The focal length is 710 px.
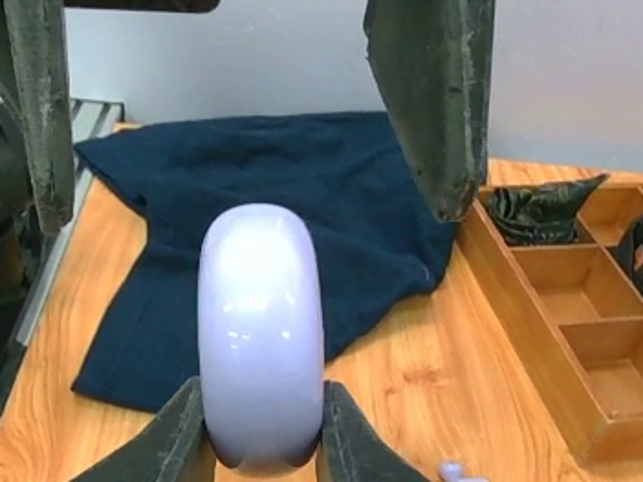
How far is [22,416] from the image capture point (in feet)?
1.45

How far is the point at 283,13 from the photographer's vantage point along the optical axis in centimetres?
71.9

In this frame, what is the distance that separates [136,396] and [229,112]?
1.320ft

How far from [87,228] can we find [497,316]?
0.35m

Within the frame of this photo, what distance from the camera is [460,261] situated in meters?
0.63

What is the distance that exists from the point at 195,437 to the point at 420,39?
0.293 feet

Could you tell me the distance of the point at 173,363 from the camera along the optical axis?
0.48 m

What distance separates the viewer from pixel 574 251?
58.7cm

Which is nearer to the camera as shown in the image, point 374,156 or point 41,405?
point 41,405

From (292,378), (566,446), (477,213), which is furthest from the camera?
(477,213)

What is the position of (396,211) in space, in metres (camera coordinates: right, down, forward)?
(0.065, -0.025, 0.632)

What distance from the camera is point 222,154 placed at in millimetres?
690

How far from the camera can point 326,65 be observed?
751 millimetres

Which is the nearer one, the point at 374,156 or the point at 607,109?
the point at 374,156

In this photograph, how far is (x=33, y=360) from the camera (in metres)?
0.48

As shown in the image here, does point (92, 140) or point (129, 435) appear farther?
point (92, 140)

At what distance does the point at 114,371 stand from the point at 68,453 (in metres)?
0.07

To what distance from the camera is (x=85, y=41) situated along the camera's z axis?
72.9cm

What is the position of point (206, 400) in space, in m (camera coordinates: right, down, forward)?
(-0.019, 0.026, 0.113)

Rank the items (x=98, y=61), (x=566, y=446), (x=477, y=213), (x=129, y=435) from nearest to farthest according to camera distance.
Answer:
(x=129, y=435) < (x=566, y=446) < (x=477, y=213) < (x=98, y=61)

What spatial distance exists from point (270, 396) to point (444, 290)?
500mm

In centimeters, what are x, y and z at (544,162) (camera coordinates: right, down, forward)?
(25.2, -8.8, 82.3)

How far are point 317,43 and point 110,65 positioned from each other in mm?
215
